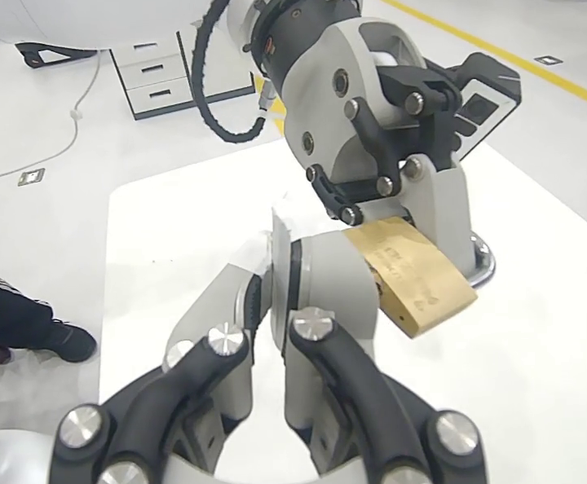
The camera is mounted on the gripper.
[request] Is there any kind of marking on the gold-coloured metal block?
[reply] Yes, it has faint lettering on its flat face that is too blurry to read clearly.
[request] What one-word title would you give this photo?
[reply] Robotics
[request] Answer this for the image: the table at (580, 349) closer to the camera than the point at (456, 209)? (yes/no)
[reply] No
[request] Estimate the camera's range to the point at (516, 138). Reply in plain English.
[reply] Estimated at 1802 millimetres.
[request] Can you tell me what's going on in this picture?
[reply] Two robotic grippers meet above a white table, with a brass-coloured padlock held by the one at the upper right.
